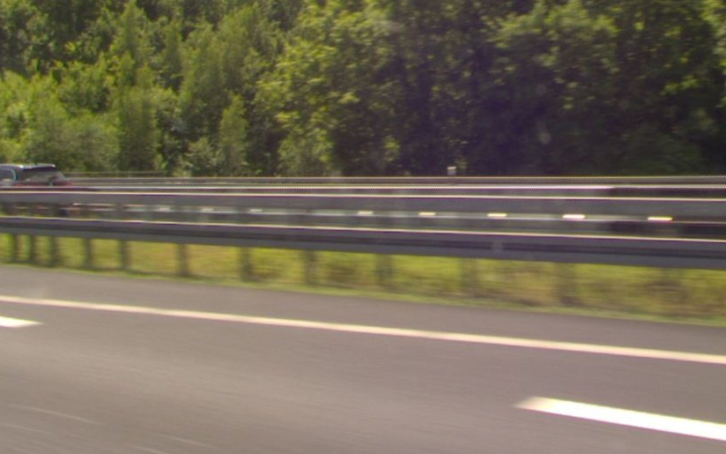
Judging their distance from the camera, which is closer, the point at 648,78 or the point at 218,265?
the point at 218,265

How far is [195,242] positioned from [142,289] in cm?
161

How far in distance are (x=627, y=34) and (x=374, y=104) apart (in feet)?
48.4

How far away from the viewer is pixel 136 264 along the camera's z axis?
1558 centimetres

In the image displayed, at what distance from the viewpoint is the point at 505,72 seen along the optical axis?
35.5m

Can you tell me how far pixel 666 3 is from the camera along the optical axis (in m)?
37.2

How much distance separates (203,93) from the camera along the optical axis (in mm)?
76193

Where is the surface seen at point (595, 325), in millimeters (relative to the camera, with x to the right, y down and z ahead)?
(2341, 953, 8546)

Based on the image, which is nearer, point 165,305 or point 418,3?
point 165,305

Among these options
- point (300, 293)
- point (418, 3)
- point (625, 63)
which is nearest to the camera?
point (300, 293)

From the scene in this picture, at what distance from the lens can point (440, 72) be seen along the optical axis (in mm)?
38981

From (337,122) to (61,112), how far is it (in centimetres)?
3293

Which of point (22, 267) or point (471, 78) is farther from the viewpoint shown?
point (471, 78)

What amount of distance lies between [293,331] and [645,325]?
3.45 meters

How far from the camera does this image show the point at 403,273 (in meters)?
12.1

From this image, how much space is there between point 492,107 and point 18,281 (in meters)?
31.1

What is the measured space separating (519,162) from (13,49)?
59.7 meters

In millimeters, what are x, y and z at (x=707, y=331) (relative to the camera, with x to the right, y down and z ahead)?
(3325, 971, 8090)

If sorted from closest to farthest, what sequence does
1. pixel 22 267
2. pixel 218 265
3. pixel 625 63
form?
pixel 218 265 < pixel 22 267 < pixel 625 63

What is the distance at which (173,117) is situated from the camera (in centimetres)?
7413

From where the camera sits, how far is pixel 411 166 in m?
48.5

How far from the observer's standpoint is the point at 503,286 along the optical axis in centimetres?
1126

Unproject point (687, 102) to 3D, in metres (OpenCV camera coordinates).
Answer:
(15.19, -5.55, 38.69)
